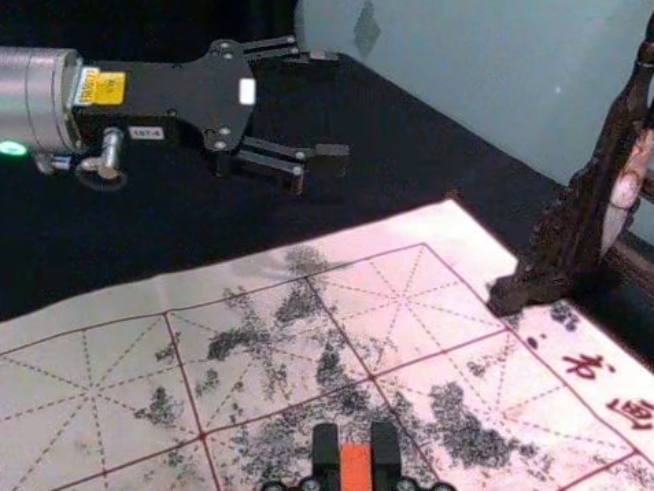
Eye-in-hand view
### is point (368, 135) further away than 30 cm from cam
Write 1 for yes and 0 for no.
1

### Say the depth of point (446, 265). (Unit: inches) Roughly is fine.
15 in

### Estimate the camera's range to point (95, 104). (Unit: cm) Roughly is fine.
29 cm

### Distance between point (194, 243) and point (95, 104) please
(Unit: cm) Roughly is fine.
14 cm

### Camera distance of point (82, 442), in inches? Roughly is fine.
11 in

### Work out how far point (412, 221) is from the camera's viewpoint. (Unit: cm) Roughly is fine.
43 cm

